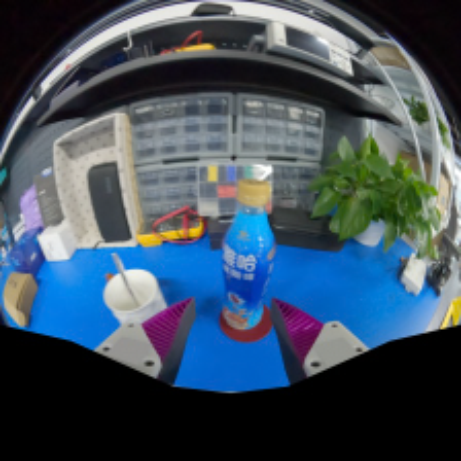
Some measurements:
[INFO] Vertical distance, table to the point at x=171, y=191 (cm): 10.5
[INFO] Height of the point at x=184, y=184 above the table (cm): 12.3
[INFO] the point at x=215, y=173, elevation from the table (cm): 16.1
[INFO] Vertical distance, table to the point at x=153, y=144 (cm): 24.5
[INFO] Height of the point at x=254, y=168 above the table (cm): 17.3
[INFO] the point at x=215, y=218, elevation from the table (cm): 5.1
